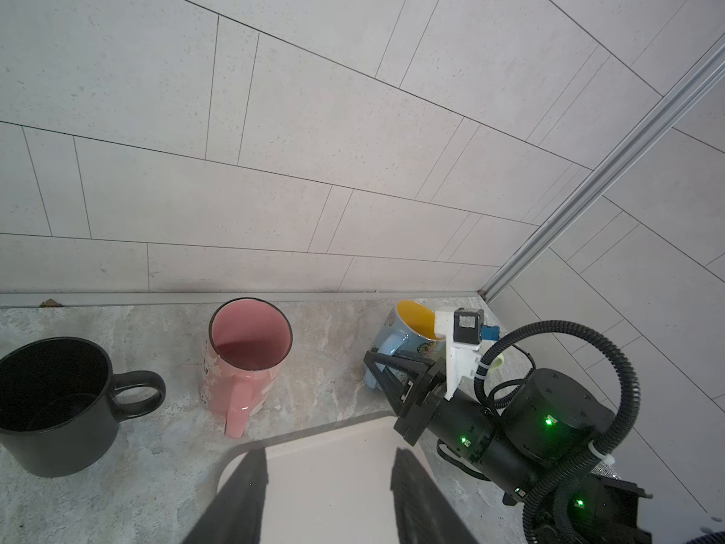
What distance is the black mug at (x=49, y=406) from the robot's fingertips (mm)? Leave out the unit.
345

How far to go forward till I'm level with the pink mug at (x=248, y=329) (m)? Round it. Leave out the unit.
0.23

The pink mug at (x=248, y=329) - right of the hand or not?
No

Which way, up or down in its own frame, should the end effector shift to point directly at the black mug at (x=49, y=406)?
down

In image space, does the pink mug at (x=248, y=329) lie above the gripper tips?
Yes

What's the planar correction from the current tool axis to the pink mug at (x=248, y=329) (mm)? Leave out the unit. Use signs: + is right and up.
[-97, -117]

